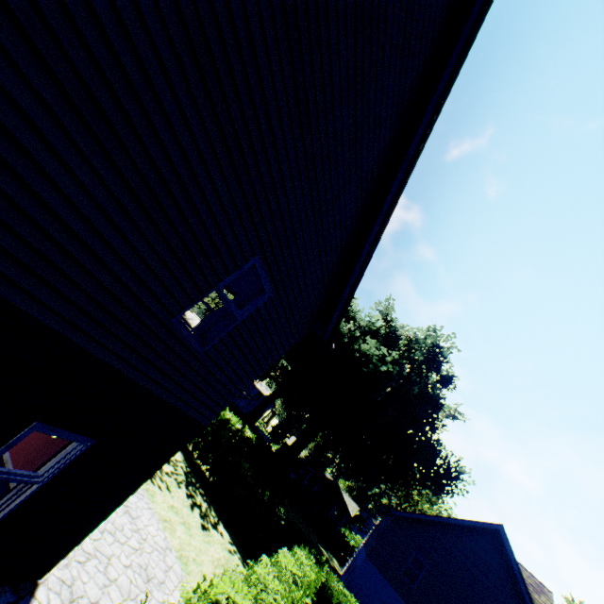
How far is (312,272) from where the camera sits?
6.16 metres

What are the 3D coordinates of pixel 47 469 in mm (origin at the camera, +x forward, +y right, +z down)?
(4262, -3589, 2364)

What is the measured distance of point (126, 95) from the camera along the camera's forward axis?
8.57ft

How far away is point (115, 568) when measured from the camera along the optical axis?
6.84m

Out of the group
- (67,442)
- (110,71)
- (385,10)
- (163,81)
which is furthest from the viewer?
(67,442)

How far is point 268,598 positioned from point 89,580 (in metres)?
3.67

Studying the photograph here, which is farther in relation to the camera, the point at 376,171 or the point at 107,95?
the point at 376,171

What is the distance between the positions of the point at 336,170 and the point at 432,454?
42681 millimetres

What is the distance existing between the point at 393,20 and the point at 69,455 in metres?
7.61

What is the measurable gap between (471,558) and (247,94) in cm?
2772

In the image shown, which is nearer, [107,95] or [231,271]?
[107,95]

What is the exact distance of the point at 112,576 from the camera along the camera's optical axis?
6621 mm

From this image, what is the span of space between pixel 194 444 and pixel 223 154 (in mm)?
18738

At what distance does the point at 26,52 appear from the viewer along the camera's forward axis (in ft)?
6.91

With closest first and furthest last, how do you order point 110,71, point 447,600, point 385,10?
point 110,71 → point 385,10 → point 447,600

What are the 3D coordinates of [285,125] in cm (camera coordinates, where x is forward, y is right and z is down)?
(388, -21, -226)

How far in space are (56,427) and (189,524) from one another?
33.3ft

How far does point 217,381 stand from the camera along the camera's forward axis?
585 centimetres

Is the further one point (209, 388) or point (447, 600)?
point (447, 600)

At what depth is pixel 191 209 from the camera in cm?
358

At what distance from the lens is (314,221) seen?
533cm

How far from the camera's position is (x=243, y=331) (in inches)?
220

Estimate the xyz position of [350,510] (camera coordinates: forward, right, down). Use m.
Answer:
(63.03, 10.14, 43.43)
